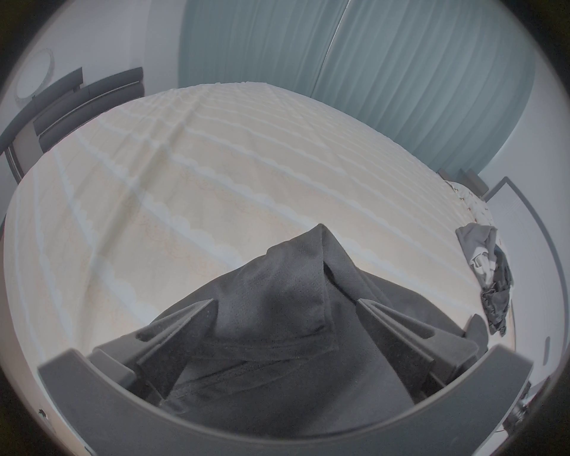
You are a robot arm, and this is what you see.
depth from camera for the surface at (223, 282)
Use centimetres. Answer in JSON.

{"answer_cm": 10.5}

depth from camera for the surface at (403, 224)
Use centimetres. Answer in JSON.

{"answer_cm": 22.2}

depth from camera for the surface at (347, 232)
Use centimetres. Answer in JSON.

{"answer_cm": 17.1}

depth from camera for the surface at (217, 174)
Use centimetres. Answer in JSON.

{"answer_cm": 17.6}

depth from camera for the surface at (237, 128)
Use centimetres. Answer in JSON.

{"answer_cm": 25.9}

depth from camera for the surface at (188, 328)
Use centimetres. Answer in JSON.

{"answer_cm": 6.0}

